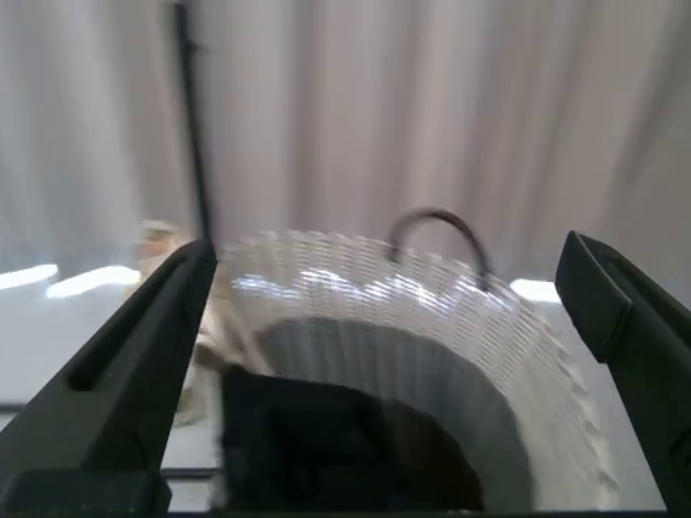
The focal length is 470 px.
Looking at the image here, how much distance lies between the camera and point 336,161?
1.148 m

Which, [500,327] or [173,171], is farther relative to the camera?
[173,171]

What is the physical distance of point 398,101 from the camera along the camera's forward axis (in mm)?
1068

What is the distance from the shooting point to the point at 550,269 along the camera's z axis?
1.325 meters

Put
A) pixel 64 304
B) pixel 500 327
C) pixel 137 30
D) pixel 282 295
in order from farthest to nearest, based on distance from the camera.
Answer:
pixel 64 304, pixel 137 30, pixel 282 295, pixel 500 327

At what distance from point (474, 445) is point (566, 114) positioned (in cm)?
84.2

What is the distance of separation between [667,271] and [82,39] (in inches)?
53.53

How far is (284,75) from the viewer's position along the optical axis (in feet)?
3.357

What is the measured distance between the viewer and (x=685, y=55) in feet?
3.206

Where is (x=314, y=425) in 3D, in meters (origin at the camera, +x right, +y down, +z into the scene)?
(-0.023, 0.123, 0.343)

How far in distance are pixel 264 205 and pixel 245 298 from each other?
0.578 m

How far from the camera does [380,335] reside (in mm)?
699

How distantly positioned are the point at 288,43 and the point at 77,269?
805 mm

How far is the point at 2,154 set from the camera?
108.4cm

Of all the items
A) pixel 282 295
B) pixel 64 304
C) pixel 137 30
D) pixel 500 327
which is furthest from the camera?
pixel 64 304

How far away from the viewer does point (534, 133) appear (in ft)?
3.670

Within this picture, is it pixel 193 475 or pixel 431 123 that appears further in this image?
pixel 431 123

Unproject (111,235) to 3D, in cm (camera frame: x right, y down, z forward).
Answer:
(-61.2, -6.2, 121.5)

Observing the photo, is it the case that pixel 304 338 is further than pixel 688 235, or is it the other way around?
pixel 688 235

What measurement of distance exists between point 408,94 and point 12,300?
1.092m

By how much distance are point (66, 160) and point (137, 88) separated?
261 millimetres

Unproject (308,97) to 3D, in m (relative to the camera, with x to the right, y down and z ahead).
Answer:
(-0.084, -0.369, 1.055)

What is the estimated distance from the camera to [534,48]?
1.017m
